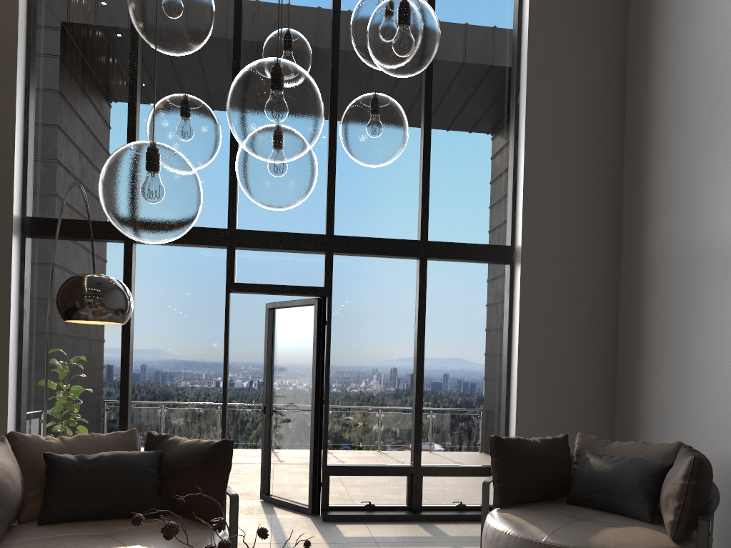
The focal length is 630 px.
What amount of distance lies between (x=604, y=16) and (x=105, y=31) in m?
4.44

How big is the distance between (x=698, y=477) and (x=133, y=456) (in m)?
3.27

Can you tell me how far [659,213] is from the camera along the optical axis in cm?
532

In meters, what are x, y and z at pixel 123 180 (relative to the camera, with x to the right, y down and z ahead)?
(-0.54, -0.20, 1.45)

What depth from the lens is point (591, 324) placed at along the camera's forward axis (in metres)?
5.73

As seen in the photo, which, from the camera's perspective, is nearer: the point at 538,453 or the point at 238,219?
the point at 538,453

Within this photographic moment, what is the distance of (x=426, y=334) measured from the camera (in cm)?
577

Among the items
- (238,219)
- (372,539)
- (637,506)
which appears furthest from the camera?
(238,219)

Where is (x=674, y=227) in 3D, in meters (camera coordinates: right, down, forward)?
(2.46, -0.36, 5.10)

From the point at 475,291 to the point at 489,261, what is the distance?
293 millimetres

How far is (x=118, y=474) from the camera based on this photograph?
3484 millimetres

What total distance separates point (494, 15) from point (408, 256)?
96.3 inches

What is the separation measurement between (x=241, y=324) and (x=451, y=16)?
1776cm

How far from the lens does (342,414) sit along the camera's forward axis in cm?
556

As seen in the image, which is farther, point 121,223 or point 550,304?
point 550,304

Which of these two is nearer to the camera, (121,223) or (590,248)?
(121,223)

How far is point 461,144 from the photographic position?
240 inches

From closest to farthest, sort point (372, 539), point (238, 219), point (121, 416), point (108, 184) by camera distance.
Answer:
point (108, 184), point (372, 539), point (121, 416), point (238, 219)

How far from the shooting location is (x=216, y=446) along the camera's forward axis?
3559mm

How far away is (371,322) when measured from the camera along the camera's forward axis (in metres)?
5.72

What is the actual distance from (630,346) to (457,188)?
2.12 metres

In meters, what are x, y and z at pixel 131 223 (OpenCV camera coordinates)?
(-0.54, -0.11, 1.48)

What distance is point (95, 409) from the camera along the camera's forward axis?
5.28 meters
